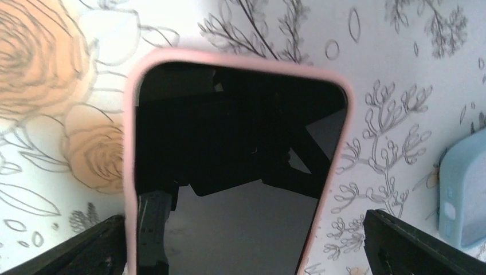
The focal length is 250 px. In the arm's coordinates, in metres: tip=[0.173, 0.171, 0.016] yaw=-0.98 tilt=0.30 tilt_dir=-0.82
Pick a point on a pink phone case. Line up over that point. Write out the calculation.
Pink phone case: pixel (163, 55)
Spot straight below the gripper: (241, 209)
Offset right in the image ≈ -0.023 m
Offset up in the image ≈ 0.062 m
Image right, in the arm's axes = (cos(yaw), sin(yaw)) = (cos(-0.98), sin(-0.98)) = (0.557, -0.830)
Image up, in the arm's axes = (-sin(yaw), cos(yaw)) = (0.830, 0.557)
Move = offset right × image right + offset up × image up = -0.023 × (0.557, -0.830) + 0.062 × (0.830, 0.557) = (0.039, 0.054) m
Target = tip + move = (0.173, 0.171) + (0.039, 0.054) = (0.212, 0.225) m
Distance to move = √(0.039² + 0.054²) = 0.067 m
Lined up to begin with (within 0.02 m)? 0.067 ≥ 0.02, so no
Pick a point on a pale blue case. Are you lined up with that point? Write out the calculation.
Pale blue case: pixel (463, 164)
Spot straight below the gripper: (241, 209)
Offset right in the image ≈ 0.110 m
Offset up in the image ≈ 0.008 m
Image right, in the arm's axes = (cos(yaw), sin(yaw)) = (cos(-0.98), sin(-0.98)) = (0.557, -0.830)
Image up, in the arm's axes = (-sin(yaw), cos(yaw)) = (0.830, 0.557)
Move = offset right × image right + offset up × image up = 0.110 × (0.557, -0.830) + 0.008 × (0.830, 0.557) = (0.068, -0.087) m
Target = tip + move = (0.173, 0.171) + (0.068, -0.087) = (0.241, 0.084) m
Distance to move = √(0.068² + (-0.087)²) = 0.110 m
Lined up (within 0.02 m)? 0.110 ≥ 0.02, so no
